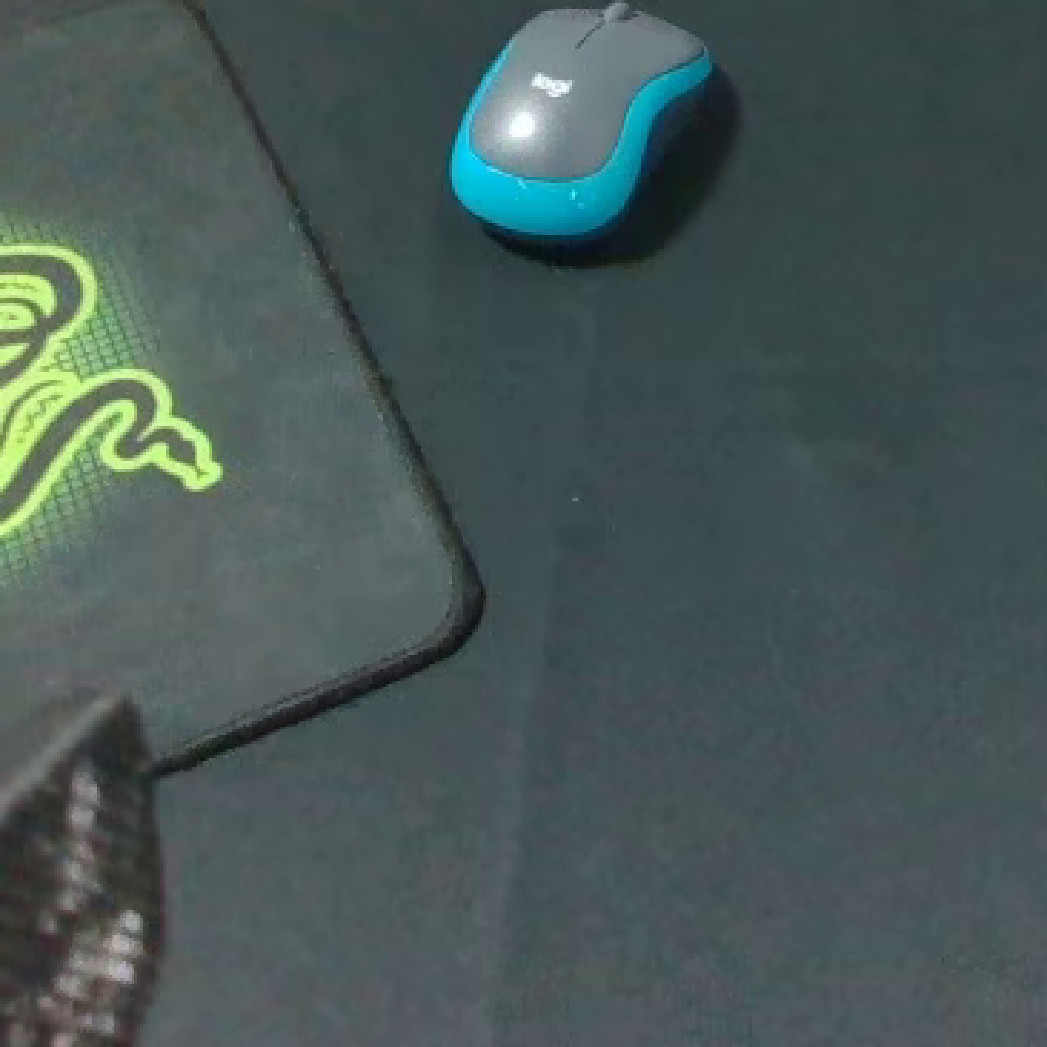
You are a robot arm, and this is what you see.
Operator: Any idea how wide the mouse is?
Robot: 6 centimeters
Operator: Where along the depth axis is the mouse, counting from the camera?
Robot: 48 centimeters
